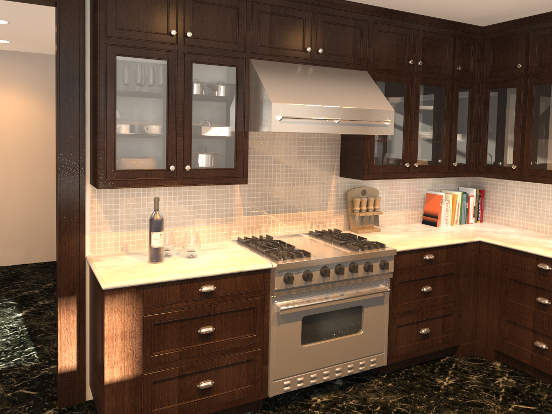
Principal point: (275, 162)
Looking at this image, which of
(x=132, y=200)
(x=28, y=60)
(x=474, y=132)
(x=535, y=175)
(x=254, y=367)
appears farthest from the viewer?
(x=28, y=60)

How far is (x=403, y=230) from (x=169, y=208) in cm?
188

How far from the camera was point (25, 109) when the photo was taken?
578 cm

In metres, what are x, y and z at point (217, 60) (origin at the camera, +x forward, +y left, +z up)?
(2.88, 0.35, 0.61)

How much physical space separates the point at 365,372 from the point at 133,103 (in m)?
2.40

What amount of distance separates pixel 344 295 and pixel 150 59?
1.87 meters

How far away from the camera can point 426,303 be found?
342 centimetres

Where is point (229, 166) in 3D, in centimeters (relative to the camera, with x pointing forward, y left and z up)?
(296, 29, -3)

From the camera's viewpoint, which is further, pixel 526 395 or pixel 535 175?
pixel 535 175

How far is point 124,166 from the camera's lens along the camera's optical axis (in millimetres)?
2660

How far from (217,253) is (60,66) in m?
1.44

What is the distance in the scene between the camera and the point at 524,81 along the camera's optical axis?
12.0ft

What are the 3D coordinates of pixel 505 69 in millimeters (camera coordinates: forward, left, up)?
(3788, -1830, 734)

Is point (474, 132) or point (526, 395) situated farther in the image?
point (474, 132)

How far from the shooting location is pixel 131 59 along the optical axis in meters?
2.64

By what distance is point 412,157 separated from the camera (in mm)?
3685

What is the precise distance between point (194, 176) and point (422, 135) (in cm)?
188

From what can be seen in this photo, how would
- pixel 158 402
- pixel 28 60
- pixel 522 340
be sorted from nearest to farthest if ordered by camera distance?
pixel 158 402
pixel 522 340
pixel 28 60

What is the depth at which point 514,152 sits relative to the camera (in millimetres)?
3726

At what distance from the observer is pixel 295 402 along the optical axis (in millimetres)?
2954

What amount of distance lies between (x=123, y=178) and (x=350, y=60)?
5.69 ft

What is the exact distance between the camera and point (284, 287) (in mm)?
2779

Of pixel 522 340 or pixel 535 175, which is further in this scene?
pixel 535 175
